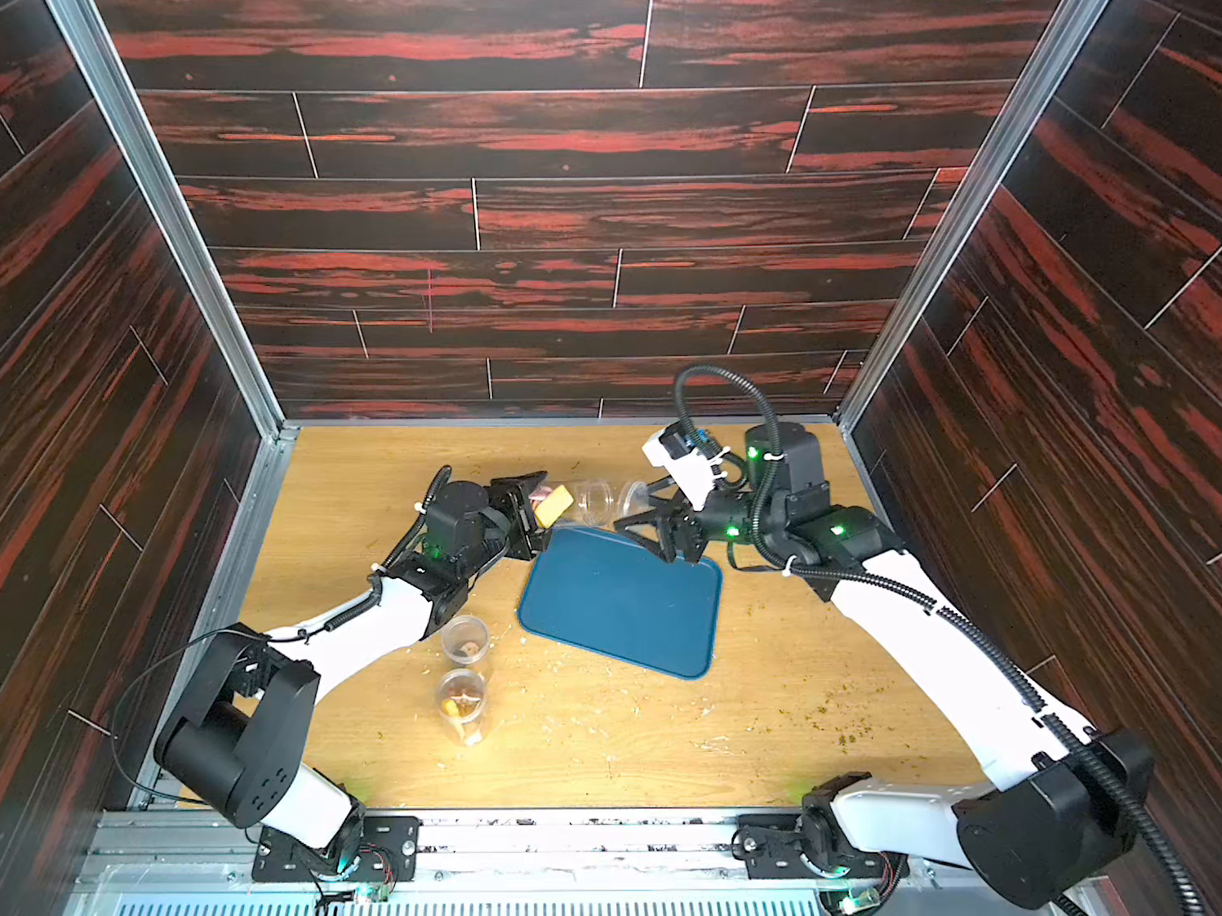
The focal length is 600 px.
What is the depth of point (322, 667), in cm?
48.1
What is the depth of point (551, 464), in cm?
114.9
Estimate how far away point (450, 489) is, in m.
0.676
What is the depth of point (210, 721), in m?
0.466
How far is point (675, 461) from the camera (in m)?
0.637
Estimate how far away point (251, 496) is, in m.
1.170
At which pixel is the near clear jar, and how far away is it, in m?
(462, 695), 0.791 m
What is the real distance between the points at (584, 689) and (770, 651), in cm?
29.5
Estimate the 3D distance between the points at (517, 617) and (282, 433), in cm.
65.2
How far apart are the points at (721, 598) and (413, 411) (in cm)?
70.1
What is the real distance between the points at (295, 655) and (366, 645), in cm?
8.0
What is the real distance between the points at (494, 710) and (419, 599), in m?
0.327
